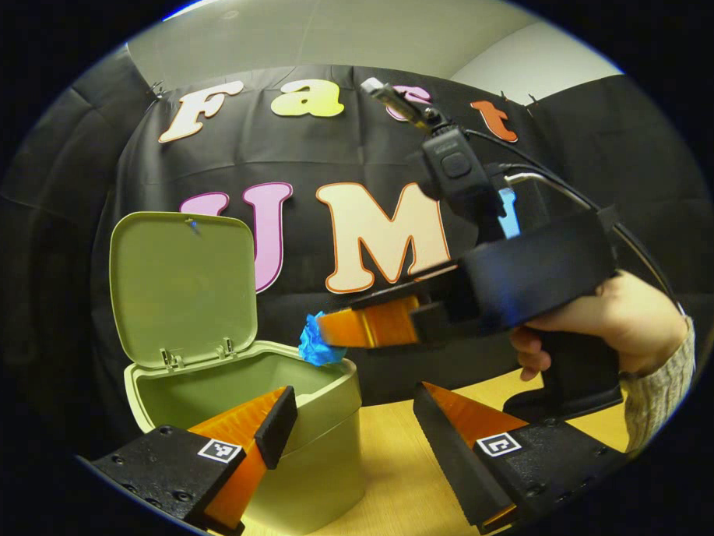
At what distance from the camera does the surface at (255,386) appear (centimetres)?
28.4
